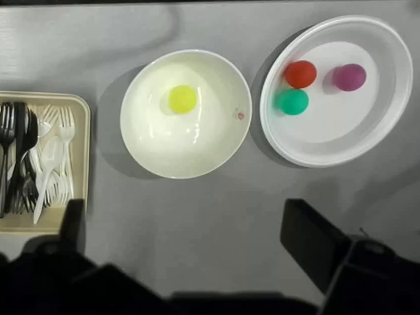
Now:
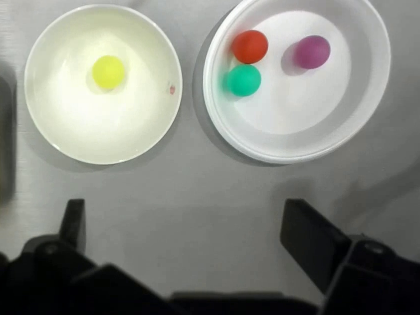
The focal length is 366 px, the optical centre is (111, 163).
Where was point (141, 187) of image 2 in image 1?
[200, 190]
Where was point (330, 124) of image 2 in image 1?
[358, 133]
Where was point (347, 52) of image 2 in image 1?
[376, 74]
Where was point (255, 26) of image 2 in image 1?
[302, 56]
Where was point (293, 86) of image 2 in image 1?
[331, 104]
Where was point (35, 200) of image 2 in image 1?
[109, 205]
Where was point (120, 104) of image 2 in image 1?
[188, 124]
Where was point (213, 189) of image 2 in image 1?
[259, 189]
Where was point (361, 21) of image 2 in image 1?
[390, 50]
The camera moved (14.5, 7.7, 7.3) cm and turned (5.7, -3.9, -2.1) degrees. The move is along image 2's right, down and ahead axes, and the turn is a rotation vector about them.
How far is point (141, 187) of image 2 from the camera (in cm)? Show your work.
Same point in image 1: (200, 190)
Lens distortion: small
Corrected for the turn = (200, 190) rotated by (-5.7, 3.9, 2.1) degrees = (226, 232)
Parallax in x = 226 - 141 = 85 px
Pixels from centre = 226 - 111 = 115 px
Depth = (focal length * move right - pixels from centre * move ahead) / parallax = (366 * 14.5 - 115 * 7.3) / 85 = (5307 - 839.5) / 85 = 4467.5 / 85 = 52.6 cm
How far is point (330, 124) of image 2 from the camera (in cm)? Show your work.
Same point in image 1: (358, 133)
Lens distortion: small
Corrected for the turn = (358, 133) rotated by (-5.7, 3.9, 2.1) degrees = (396, 179)
Parallax in x = 396 - 330 = 66 px
Pixels from centre = 396 - 111 = 285 px
Depth = (focal length * move right - pixels from centre * move ahead) / parallax = (366 * 14.5 - 285 * 7.3) / 66 = (5307 - 2080.5) / 66 = 3226.5 / 66 = 48.9 cm
